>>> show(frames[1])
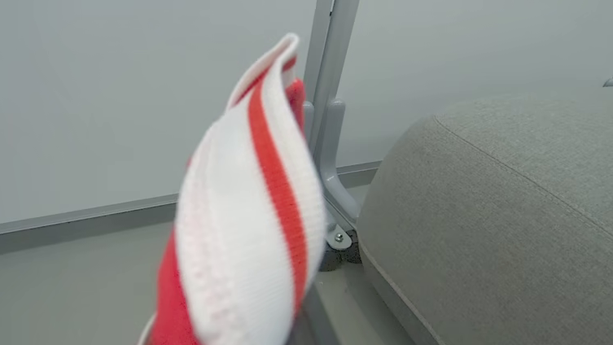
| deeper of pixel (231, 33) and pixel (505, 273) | pixel (231, 33) |
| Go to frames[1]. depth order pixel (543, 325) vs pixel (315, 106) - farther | pixel (315, 106) |
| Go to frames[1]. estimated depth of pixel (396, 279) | 55.7 cm |
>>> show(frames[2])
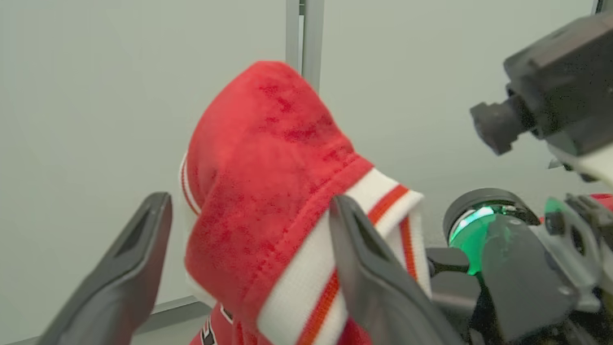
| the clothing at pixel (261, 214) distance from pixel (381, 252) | 3.4 cm |
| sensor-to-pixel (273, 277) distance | 10.3 cm |
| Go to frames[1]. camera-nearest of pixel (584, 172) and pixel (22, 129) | pixel (584, 172) |
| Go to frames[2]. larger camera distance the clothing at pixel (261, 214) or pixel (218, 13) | pixel (218, 13) |
